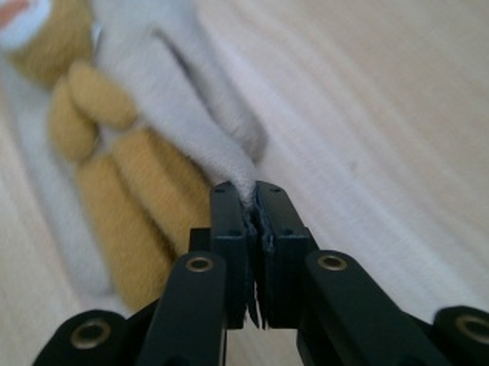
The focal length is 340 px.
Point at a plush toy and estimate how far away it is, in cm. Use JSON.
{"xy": [119, 128], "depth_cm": 13.2}
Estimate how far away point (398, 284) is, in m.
0.14
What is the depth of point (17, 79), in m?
0.16
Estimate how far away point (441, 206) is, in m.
0.15
